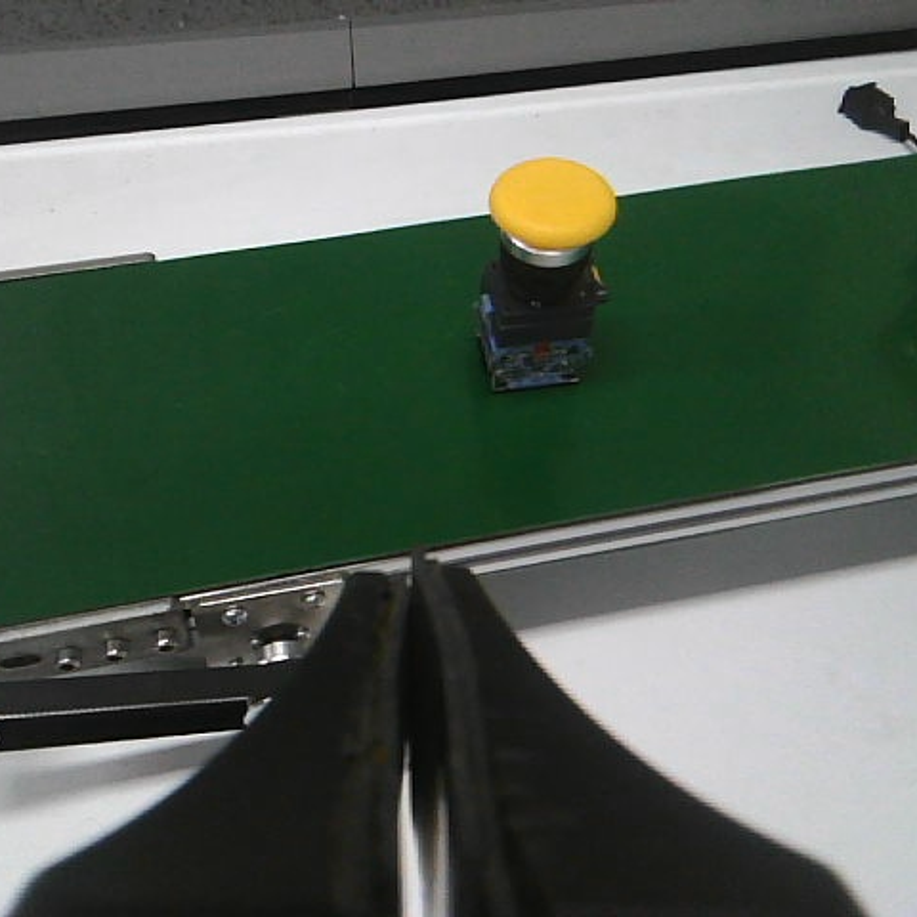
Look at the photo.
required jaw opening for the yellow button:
3.6 cm
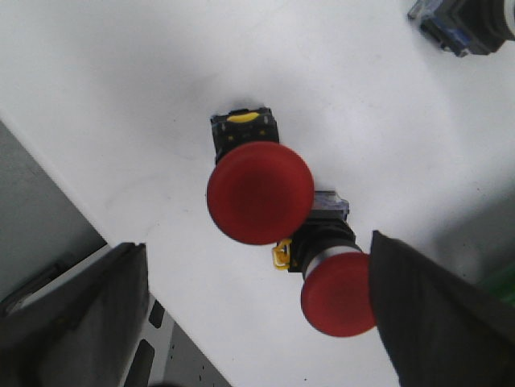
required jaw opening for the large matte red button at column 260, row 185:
3.8 cm
